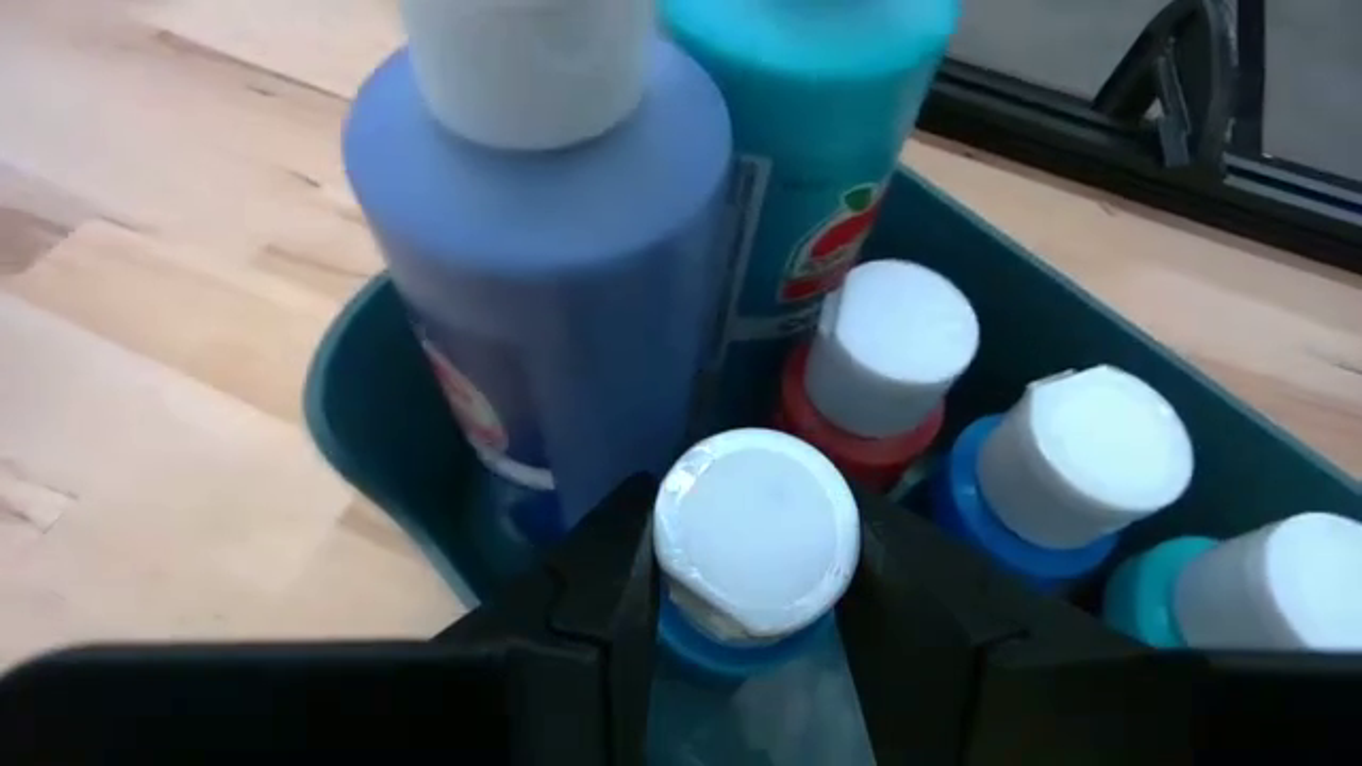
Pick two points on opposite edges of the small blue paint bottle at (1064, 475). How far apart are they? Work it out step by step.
True size ≈ 2.7 cm
Edges: (1009, 411), (1117, 537)
Size in the image = √((1117 − 1009)² + (537 − 411)²) = 166 px
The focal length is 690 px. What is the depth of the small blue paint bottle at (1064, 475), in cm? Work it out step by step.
Depth = focal length × true size / size in the image = 690 × 2.7 / 166 = 11.2 cm
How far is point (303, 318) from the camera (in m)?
0.232
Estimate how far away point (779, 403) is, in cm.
14.7
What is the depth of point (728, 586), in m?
0.084
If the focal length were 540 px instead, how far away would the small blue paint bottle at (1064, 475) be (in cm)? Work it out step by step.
Depth = focal length × true size / size in the image = 540 × 2.7 / 166 = 8.8 cm
